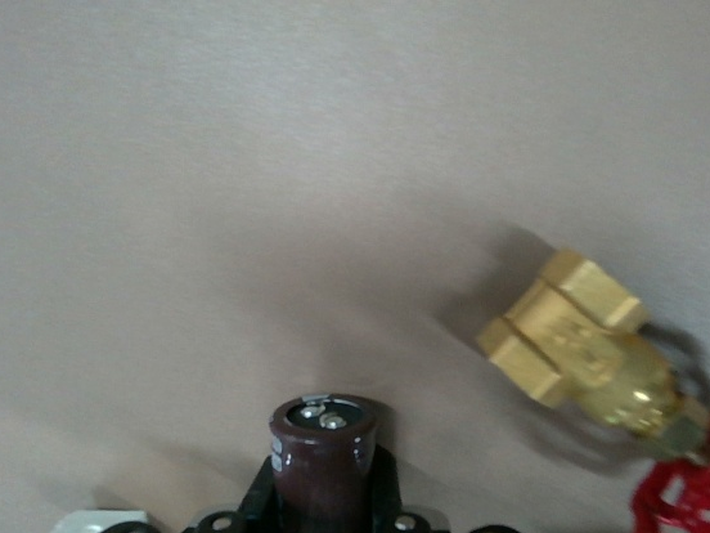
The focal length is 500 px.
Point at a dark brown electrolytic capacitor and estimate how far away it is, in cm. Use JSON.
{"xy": [319, 465], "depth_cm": 12.7}
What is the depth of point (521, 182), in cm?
13.5
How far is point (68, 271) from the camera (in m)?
0.155
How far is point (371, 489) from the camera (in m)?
0.140
